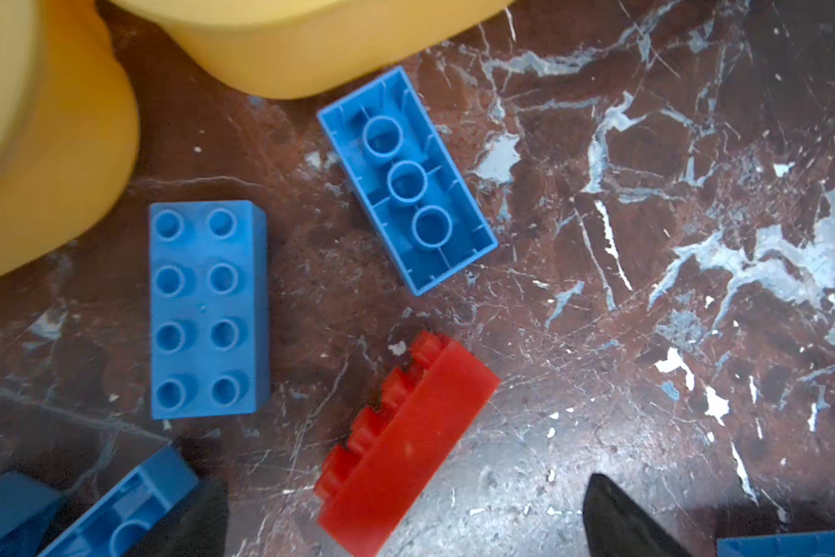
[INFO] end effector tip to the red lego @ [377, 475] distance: 26 millimetres
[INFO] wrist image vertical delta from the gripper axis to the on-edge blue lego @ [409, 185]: up: 49 millimetres
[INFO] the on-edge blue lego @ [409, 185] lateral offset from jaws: right: 3 millimetres
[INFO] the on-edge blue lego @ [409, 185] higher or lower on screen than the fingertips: higher
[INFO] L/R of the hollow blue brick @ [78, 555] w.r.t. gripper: left
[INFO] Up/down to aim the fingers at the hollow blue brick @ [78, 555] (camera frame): down
